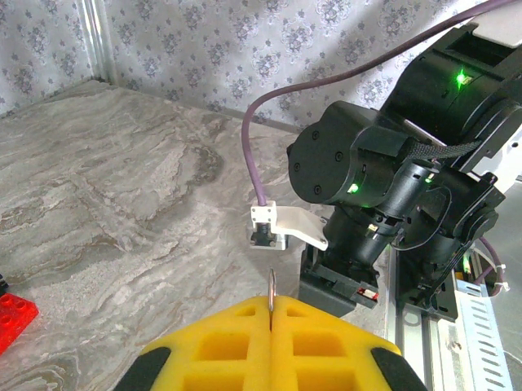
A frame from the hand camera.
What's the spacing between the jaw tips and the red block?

approximately 32.7 centimetres

